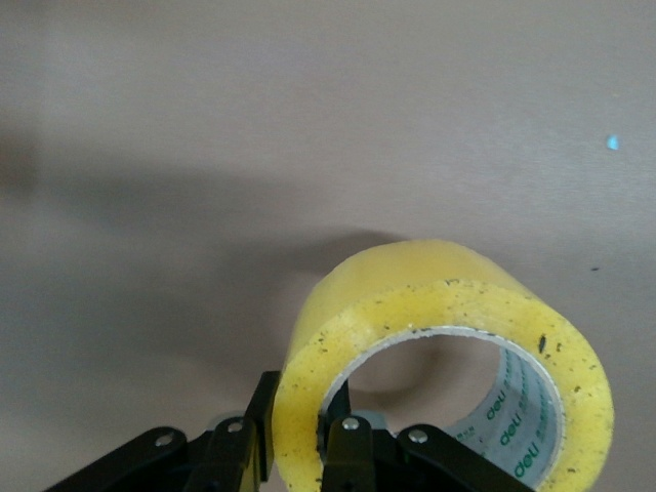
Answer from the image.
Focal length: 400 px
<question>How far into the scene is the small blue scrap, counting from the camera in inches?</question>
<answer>7.9</answer>
